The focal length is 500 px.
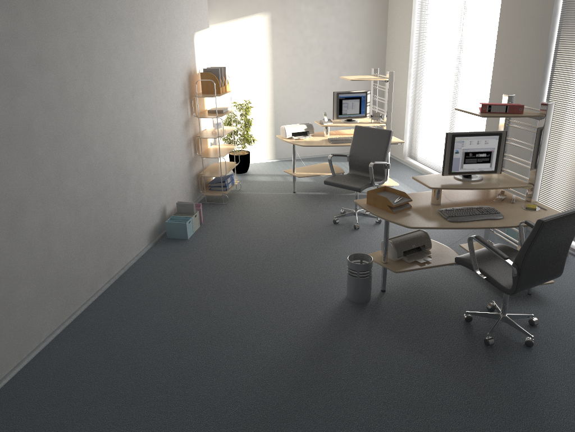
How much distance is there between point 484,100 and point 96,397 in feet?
17.5

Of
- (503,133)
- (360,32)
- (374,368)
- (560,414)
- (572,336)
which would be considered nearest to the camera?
(560,414)

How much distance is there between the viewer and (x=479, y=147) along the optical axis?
166 inches

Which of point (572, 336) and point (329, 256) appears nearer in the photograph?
point (572, 336)

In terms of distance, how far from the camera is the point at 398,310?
4060 mm

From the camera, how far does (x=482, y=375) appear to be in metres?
3.30

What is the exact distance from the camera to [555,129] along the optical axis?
16.7 feet

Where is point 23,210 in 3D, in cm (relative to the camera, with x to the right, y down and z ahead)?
(-183, -4, 344)

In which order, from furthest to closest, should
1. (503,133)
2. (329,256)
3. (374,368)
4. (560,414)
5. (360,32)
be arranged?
(360,32), (329,256), (503,133), (374,368), (560,414)

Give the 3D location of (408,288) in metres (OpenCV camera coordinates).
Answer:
(1.07, 0.64, 4.38)

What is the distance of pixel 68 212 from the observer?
394 centimetres

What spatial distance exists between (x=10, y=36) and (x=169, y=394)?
2.54 metres

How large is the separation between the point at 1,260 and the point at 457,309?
134 inches

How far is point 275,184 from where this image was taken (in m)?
7.21

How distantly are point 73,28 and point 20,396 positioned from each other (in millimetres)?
2695

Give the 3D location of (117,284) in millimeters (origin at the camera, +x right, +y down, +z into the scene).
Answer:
(-1557, 628, 4548)

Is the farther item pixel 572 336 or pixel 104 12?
pixel 104 12

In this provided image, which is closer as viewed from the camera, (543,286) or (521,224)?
(521,224)

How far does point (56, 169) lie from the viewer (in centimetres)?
376

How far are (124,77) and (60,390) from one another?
280 centimetres

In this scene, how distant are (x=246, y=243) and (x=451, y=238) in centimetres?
220

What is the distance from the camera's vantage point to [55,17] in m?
3.66

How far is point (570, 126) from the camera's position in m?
4.89
